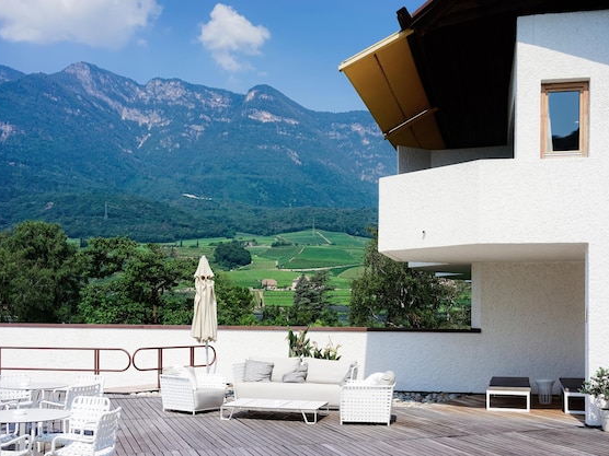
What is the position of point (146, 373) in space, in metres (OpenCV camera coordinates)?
(-3.96, 3.64, 19.77)

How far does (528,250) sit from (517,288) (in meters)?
2.97

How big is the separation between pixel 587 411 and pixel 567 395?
131 centimetres

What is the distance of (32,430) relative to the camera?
30.5ft

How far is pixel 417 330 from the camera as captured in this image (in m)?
16.9

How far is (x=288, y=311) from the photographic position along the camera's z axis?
2476 inches

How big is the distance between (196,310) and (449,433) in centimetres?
607

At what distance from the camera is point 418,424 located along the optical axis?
12.2 meters

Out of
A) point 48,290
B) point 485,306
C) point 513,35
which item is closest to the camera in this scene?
point 513,35

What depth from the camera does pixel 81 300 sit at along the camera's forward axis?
5075cm

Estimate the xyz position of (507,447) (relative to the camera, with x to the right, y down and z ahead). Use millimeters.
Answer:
(2613, 2831, 10127)

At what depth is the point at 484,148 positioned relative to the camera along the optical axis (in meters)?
19.5

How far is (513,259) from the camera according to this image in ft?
50.5

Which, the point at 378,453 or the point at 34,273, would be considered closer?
the point at 378,453

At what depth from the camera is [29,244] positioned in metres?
55.4

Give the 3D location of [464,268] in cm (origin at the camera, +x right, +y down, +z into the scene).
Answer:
(425, 107, 2087)

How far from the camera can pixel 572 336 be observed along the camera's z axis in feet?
52.5

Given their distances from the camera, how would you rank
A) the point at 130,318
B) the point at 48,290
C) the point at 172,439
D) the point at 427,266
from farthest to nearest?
1. the point at 48,290
2. the point at 130,318
3. the point at 427,266
4. the point at 172,439

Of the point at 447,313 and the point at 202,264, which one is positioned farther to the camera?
the point at 447,313

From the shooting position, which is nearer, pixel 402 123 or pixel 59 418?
pixel 59 418

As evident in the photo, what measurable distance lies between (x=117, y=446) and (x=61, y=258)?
152 feet

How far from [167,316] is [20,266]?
1632cm

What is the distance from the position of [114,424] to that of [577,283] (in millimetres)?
10656
